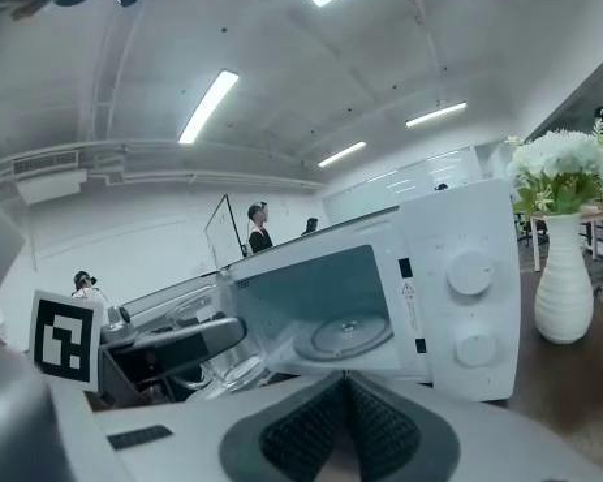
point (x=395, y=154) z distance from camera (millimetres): 4514
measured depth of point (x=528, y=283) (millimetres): 274
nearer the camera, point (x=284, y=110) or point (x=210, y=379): point (x=210, y=379)
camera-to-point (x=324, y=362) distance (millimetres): 293
